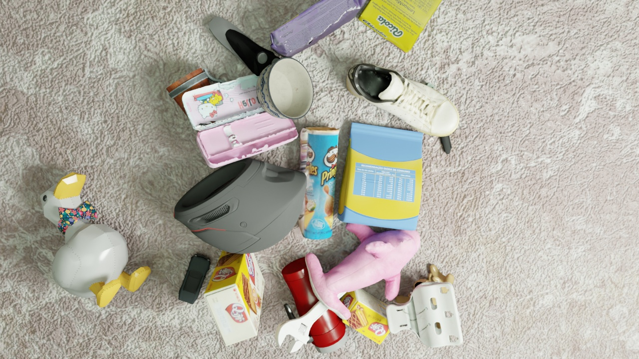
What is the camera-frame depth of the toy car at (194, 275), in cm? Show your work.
Edges: (203, 254), (186, 302)
Real size across the line of sight ≈ 11.0 cm
Size in pixels = √((203 − 186)² + (302 − 254)²) = 51 px
Focal length ≈ 460 px
Distance from the camera = focal length × real size / size in pixels = 460 × 11.0 / 51 = 99.2 cm
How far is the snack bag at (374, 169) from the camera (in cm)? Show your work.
Edges: (380, 126), (380, 227)
Real size across the line of sight ≈ 21.0 cm
Size in pixels = 227 − 126 = 101 px
Distance from the camera = focal length × real size / size in pixels = 460 × 21.0 / 101 = 95.6 cm
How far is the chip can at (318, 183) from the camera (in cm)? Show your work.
Edges: (319, 126), (318, 239)
Real size across the line of sight ≈ 23.4 cm
Size in pixels = √((319 − 318)² + (239 − 126)²) = 113 px
Distance from the camera = focal length × real size / size in pixels = 460 × 23.4 / 113 = 95.3 cm
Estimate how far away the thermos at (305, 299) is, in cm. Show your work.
Edges: (284, 267), (335, 350)
Real size across the line of sight ≈ 21.2 cm
Size in pixels = √((335 − 284)² + (350 − 267)²) = 97 px
Distance from the camera = focal length × real size / size in pixels = 460 × 21.2 / 97 = 100.5 cm
